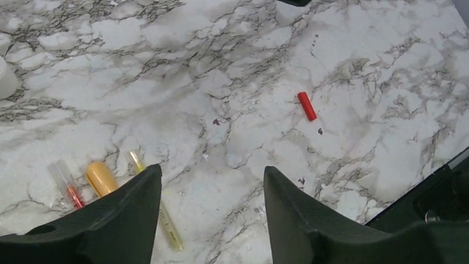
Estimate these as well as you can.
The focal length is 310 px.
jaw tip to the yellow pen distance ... 210 mm
